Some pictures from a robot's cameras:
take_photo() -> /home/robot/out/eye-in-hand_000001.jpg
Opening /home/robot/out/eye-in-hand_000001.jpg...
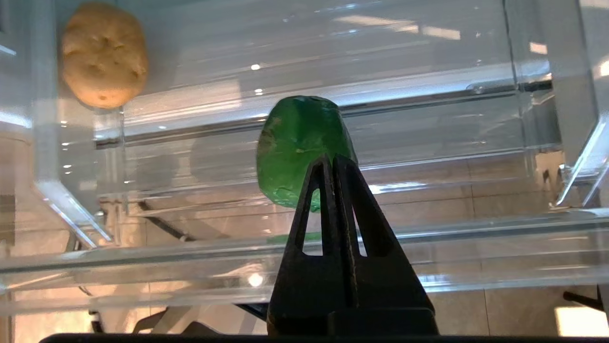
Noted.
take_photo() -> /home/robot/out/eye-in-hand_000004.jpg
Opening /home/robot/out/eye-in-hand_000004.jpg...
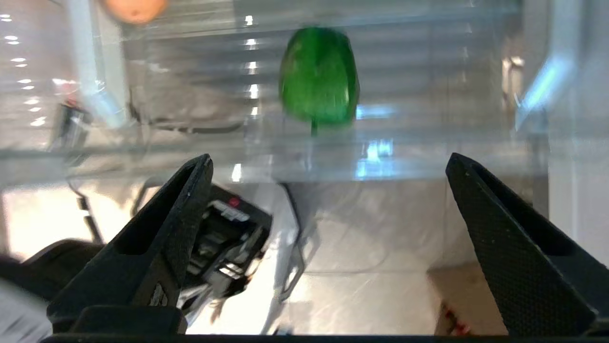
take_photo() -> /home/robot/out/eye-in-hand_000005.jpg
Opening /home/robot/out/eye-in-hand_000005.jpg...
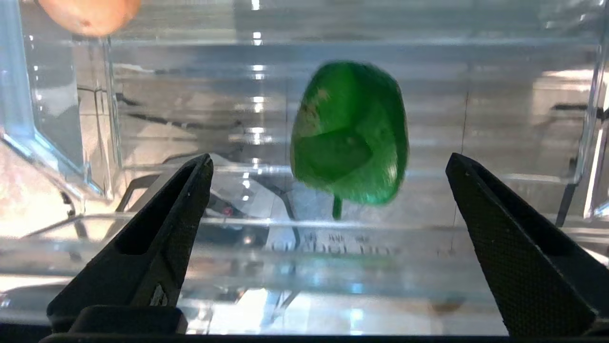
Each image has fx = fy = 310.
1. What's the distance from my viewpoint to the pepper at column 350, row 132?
16 centimeters
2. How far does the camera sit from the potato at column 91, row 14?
21 centimeters
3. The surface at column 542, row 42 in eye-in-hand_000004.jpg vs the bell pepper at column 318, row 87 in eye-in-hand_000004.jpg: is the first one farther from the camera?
yes
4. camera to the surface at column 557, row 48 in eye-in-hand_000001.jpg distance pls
23 centimeters
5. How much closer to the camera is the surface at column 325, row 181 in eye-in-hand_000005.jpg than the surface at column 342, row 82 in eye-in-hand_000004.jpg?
8 centimeters
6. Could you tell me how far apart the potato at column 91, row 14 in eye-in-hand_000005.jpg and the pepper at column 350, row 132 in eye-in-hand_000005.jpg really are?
20 centimeters
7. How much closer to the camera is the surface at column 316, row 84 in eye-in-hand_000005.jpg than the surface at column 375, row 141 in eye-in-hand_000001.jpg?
14 centimeters
